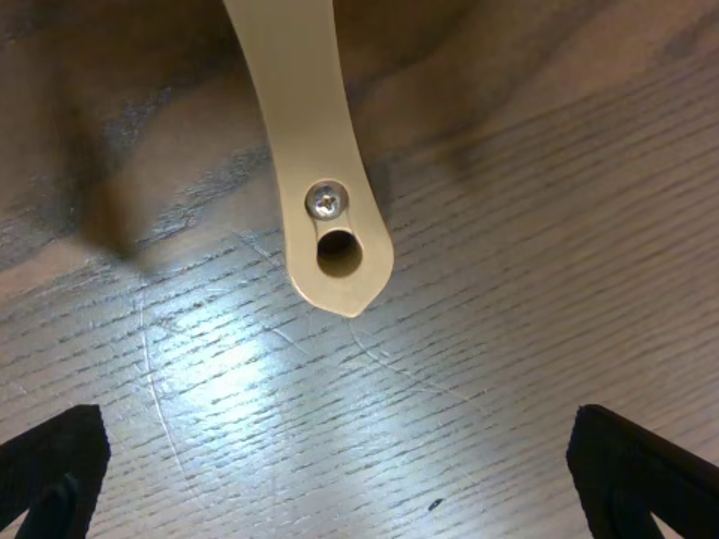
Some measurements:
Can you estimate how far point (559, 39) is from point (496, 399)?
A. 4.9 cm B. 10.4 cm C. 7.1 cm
B
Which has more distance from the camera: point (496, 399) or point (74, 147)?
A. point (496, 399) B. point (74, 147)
A
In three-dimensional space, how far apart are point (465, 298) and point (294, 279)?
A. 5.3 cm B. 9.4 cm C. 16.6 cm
A
